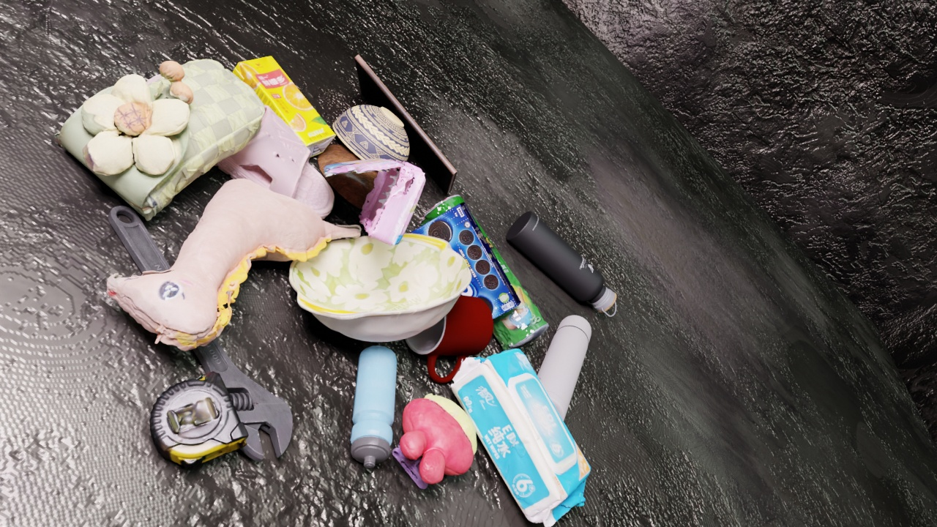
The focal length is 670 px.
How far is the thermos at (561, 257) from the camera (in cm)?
111.9
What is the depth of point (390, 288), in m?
0.686
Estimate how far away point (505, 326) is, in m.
0.880
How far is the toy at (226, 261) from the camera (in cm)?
63.6
